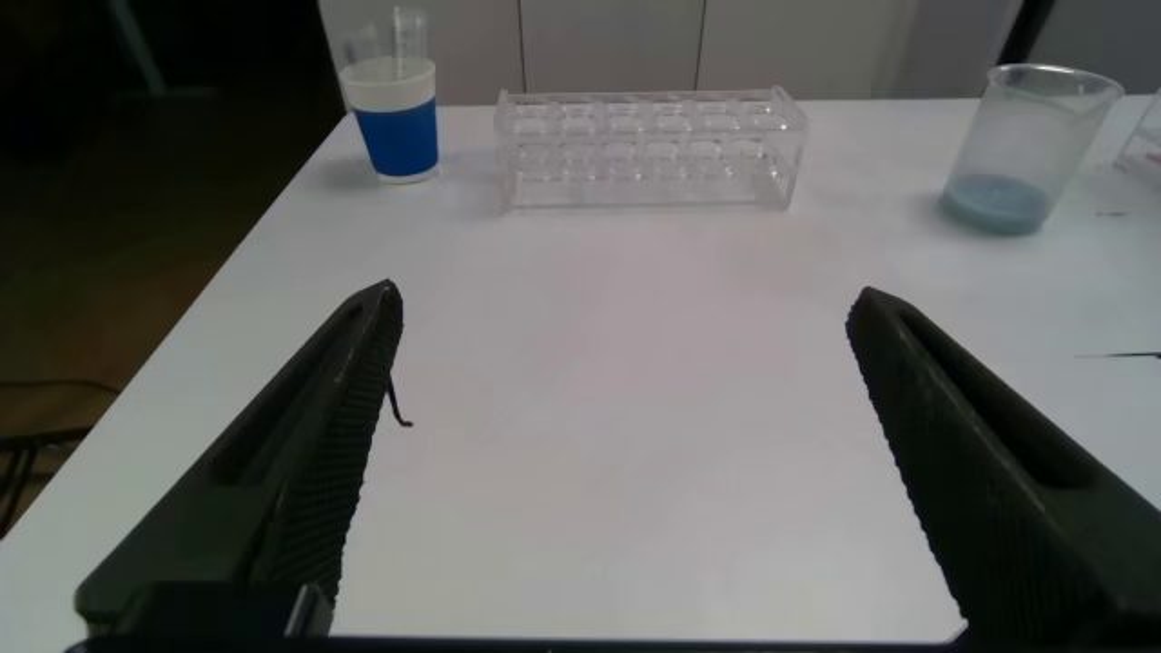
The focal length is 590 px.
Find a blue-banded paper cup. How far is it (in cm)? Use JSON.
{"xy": [389, 97], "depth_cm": 46.9}
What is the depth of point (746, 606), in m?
0.242
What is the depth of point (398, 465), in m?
0.297
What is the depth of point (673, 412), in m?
0.320
